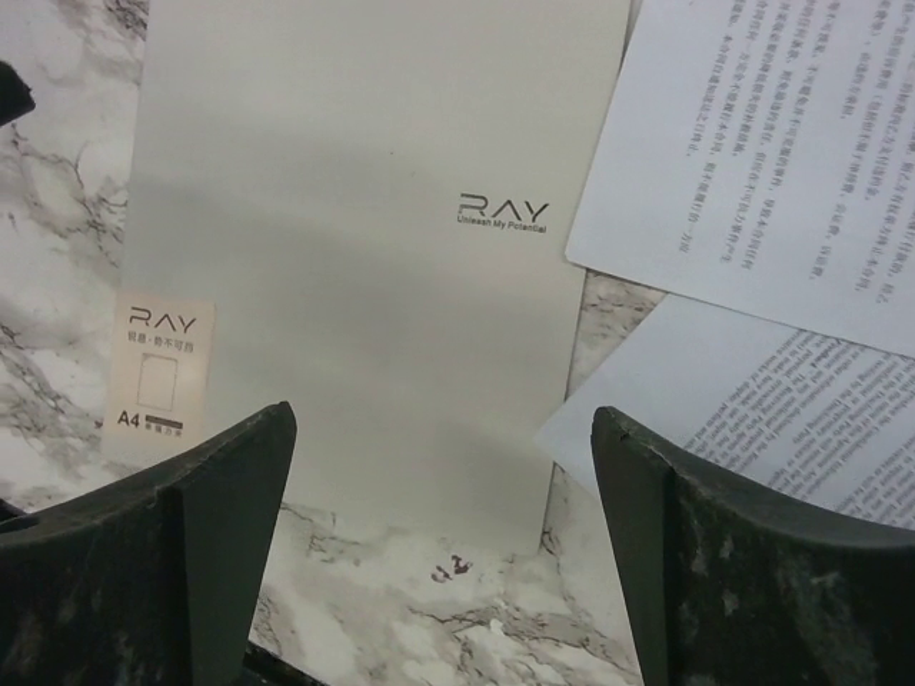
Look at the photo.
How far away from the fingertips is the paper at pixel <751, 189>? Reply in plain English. The paper at pixel <751, 189> sits 17.2 cm from the gripper's fingertips.
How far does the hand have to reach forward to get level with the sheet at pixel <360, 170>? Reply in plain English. Projected onto the approach axis, the distance from the fingertips to the sheet at pixel <360, 170> comes to 15.3 cm.
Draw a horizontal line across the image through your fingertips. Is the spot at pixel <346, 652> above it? No.
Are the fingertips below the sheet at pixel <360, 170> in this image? Yes.
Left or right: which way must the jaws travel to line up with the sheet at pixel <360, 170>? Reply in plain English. Measured against the claw, the sheet at pixel <360, 170> lies left.
